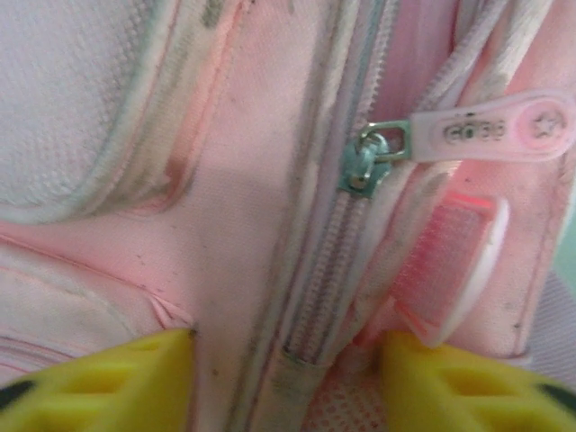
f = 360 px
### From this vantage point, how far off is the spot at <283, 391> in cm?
around 8.9 cm

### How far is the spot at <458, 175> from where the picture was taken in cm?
around 7.8 cm

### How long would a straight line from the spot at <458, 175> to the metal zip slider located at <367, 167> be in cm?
around 2.2 cm

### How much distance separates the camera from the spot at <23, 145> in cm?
around 7.4 cm

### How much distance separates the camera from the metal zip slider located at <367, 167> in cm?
around 7.3 cm

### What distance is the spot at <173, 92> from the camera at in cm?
around 7.1 cm

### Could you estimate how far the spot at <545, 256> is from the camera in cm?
around 7.9 cm

